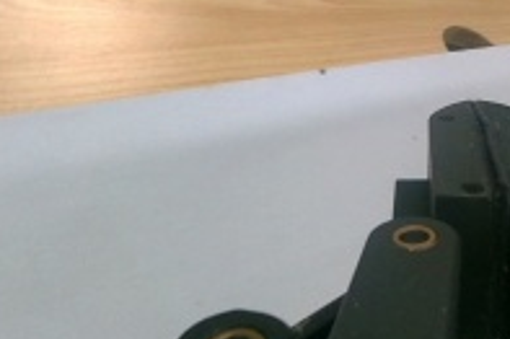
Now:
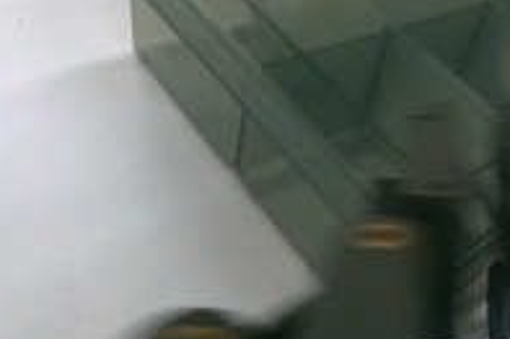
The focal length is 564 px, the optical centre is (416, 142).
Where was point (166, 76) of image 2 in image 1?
out of view
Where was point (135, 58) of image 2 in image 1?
out of view
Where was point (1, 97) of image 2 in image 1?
out of view
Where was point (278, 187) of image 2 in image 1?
out of view
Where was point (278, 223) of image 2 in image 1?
out of view
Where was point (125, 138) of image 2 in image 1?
out of view
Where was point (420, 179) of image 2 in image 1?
on the gripper
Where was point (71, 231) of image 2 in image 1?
out of view
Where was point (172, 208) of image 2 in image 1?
out of view
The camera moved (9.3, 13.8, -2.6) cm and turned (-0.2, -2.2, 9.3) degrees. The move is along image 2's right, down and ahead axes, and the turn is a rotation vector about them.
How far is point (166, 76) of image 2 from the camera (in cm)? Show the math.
Match in image 1: out of view, so can't triangulate
Estimated depth ≈ 17.1 cm
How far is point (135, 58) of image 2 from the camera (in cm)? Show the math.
Match in image 1: out of view, so can't triangulate
Estimated depth ≈ 18.2 cm
